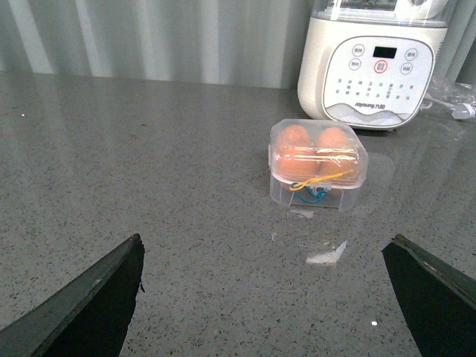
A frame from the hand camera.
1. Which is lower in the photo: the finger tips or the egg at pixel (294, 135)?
the finger tips
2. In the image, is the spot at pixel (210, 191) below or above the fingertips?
above
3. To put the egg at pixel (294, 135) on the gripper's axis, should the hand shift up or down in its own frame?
down
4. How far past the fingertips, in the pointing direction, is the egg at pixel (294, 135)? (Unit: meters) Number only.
0.238
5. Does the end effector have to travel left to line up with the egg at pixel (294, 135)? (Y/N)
N
